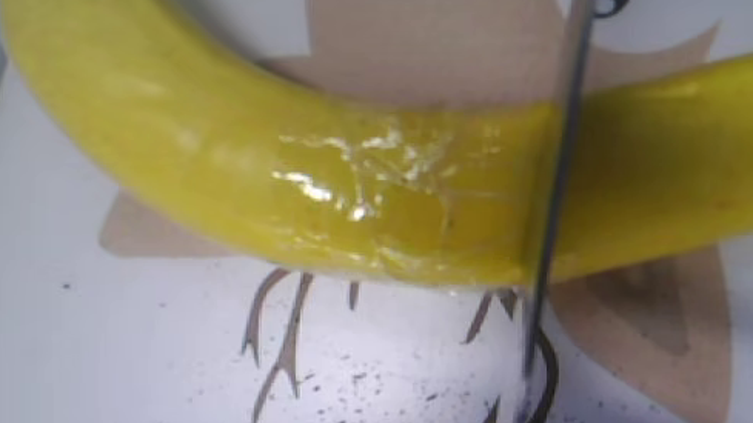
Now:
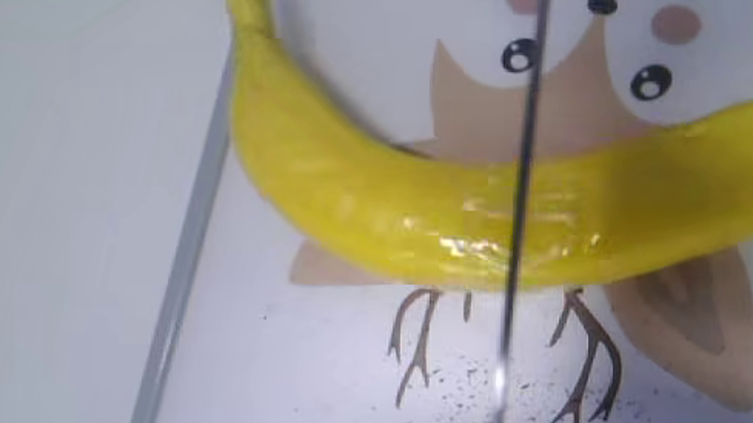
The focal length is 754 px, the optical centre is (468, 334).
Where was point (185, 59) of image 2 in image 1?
out of view
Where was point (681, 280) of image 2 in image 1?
hidden
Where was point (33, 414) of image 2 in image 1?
out of view
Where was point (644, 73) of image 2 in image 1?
out of view
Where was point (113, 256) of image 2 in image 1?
out of view
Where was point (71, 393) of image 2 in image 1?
out of view
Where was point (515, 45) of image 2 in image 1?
out of view
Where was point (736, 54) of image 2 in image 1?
out of view
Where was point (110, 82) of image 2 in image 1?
out of view
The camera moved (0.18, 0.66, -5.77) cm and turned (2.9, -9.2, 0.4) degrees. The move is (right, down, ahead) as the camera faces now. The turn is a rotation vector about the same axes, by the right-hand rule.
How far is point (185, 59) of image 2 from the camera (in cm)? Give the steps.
Match in image 1: out of view, so can't triangulate
Depth: about 24.4 cm
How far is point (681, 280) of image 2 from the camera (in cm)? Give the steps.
Match in image 1: hidden, so can't triangulate
Depth: about 21.1 cm
